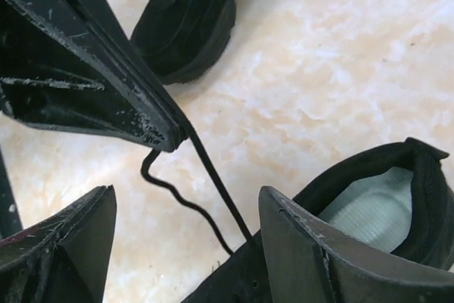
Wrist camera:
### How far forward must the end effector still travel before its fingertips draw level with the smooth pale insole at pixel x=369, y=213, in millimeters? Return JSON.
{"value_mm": 30}

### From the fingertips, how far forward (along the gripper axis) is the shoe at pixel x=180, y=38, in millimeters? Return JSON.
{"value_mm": 235}

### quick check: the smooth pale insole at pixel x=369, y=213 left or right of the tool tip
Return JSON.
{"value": "right"}

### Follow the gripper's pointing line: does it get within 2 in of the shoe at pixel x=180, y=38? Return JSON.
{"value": false}

